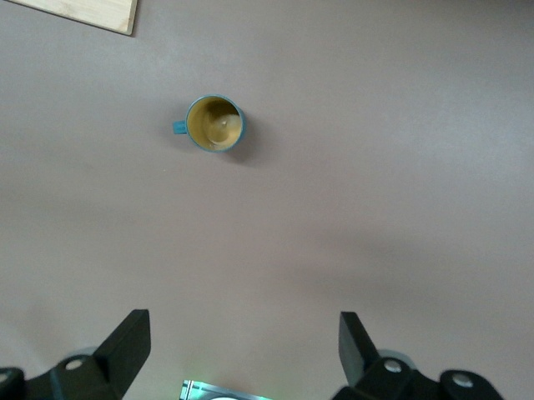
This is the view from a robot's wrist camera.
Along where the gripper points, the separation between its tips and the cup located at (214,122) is 41cm.
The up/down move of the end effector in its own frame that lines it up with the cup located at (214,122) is 15cm up.
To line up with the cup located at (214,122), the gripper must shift left.
